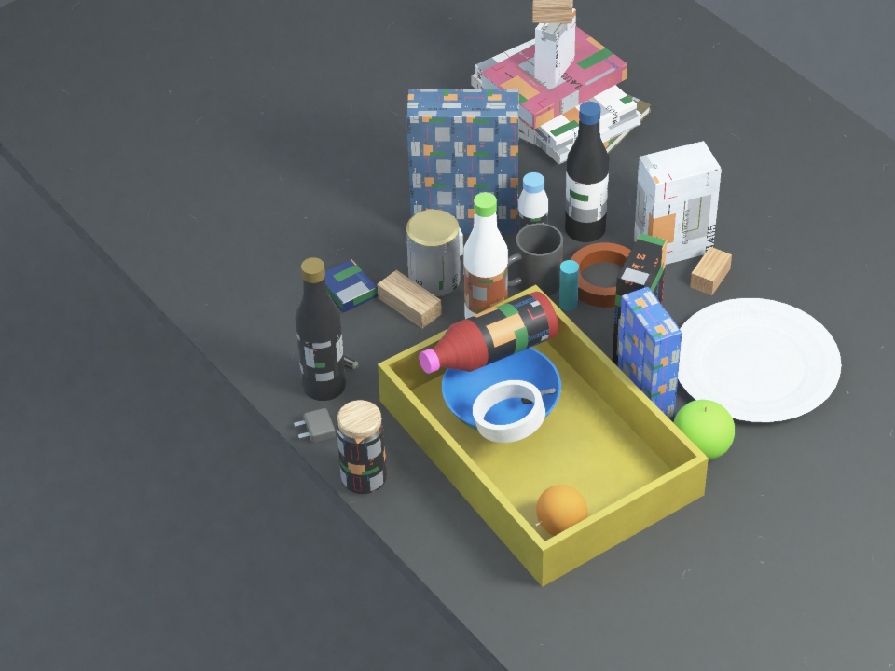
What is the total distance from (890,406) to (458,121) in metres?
0.71

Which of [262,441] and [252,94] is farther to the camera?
[262,441]

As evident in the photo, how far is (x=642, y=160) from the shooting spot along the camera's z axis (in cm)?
290.0

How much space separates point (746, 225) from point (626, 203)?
7.14 inches

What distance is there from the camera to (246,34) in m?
3.37

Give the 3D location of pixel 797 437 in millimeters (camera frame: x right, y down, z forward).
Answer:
(468, 137, 2763)

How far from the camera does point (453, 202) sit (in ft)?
9.83

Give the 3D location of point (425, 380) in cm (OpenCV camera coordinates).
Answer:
(-3.0, 6.2, 283.6)

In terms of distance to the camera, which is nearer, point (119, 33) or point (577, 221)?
point (577, 221)

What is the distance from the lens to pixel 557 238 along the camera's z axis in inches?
115.36

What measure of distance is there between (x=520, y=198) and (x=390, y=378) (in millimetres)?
365

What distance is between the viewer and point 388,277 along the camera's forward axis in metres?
2.94

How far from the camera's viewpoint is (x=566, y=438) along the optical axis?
2.77m

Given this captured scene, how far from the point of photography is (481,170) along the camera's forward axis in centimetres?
294.7

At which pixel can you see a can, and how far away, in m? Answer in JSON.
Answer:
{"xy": [433, 251], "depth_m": 2.883}

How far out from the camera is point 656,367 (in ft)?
8.81

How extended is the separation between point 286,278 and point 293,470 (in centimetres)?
78.2

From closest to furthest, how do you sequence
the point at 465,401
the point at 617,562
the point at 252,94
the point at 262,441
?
the point at 617,562 → the point at 465,401 → the point at 252,94 → the point at 262,441
